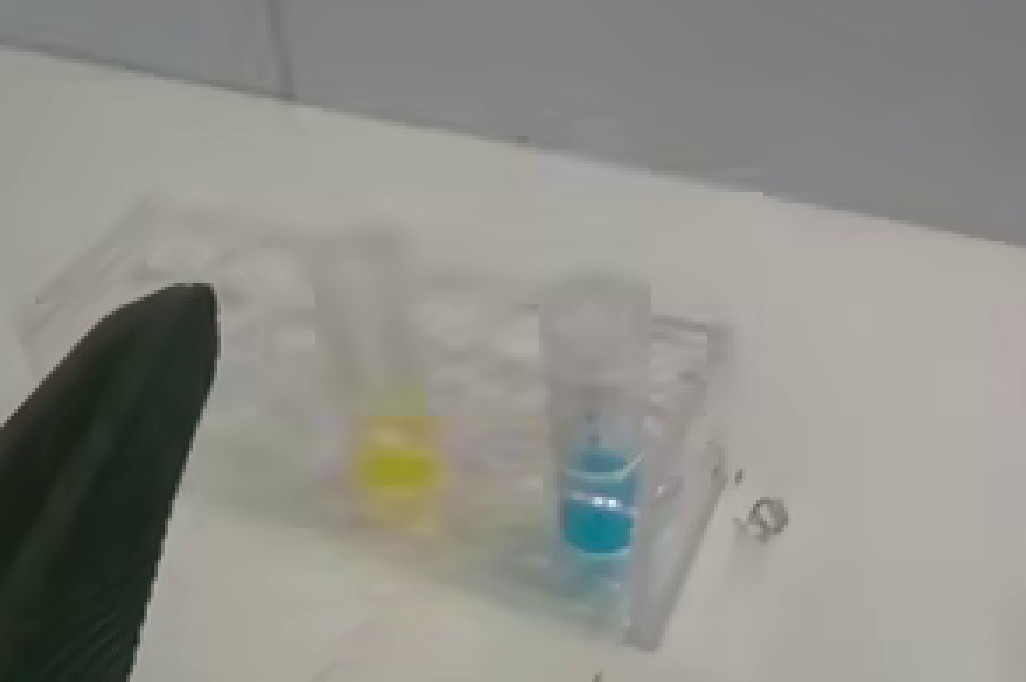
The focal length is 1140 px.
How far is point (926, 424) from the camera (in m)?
0.43
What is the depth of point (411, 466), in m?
0.39
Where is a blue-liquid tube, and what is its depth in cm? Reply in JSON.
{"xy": [614, 449], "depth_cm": 34.2}
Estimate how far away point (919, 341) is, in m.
0.47
